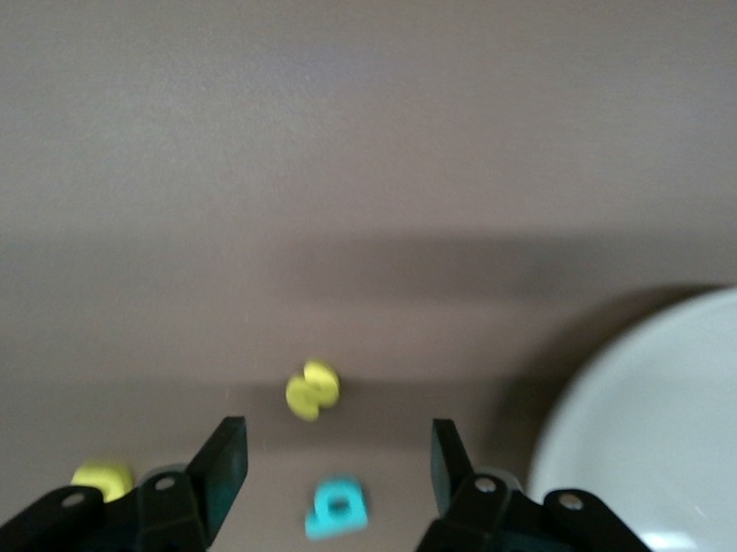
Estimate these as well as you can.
Measured from the camera, the beige plate at (622, 438) is 20.9cm away.
Pixel (164, 106) lies at roughly 18.9cm from the camera.
The distance from the camera to pixel (244, 492) is 22.1cm.
The distance from the camera to pixel (69, 345) is 20.7cm.
